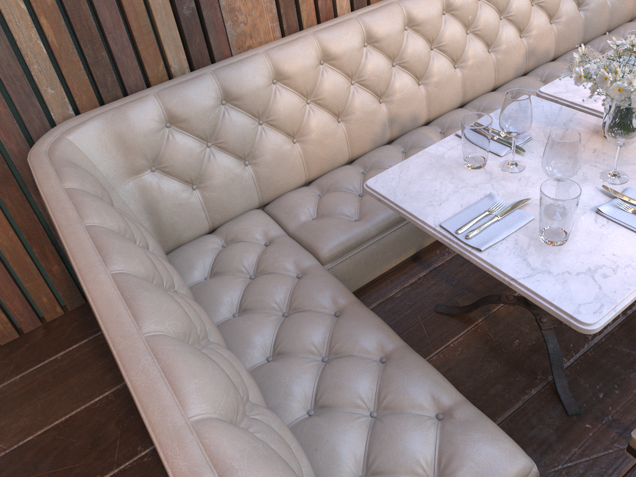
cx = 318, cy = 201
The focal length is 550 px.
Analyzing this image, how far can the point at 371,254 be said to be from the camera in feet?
7.09

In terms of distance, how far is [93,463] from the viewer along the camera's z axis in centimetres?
183

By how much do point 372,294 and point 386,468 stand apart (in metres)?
0.93

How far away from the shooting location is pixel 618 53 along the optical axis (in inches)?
65.1

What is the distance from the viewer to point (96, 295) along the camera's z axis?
1206 millimetres

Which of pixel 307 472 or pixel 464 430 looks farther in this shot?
pixel 464 430

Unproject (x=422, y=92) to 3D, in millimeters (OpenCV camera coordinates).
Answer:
(500, -522, 2641)

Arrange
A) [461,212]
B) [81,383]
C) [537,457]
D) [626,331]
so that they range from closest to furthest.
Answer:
[461,212] < [537,457] < [626,331] < [81,383]

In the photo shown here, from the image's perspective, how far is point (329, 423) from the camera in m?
1.48

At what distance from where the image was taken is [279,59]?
7.40ft

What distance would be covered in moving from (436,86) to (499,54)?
45cm

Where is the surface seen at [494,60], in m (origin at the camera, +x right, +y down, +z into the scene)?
(0.91, -0.73, 2.84)

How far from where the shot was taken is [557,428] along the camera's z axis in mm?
1696

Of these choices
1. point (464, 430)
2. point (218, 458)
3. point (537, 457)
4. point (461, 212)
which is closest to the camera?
point (218, 458)

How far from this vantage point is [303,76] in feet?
7.53

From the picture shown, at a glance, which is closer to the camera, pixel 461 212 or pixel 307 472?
pixel 307 472

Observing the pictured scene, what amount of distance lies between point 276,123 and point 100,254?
1.12 meters

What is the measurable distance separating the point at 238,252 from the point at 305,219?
32 cm

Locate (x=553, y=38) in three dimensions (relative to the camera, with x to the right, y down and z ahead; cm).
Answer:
(129, -89, 300)

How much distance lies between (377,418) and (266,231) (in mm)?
917

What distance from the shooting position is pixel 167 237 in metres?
2.15

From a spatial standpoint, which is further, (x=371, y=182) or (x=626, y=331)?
(x=626, y=331)

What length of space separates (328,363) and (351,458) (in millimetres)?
305
